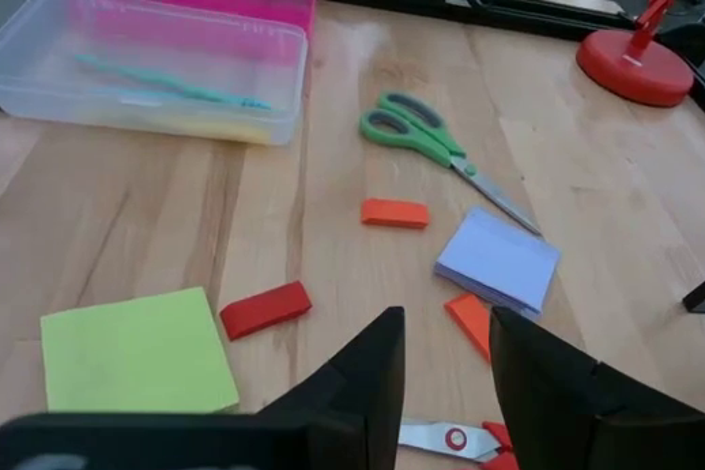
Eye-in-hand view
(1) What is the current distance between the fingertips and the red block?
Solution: 17.2 cm
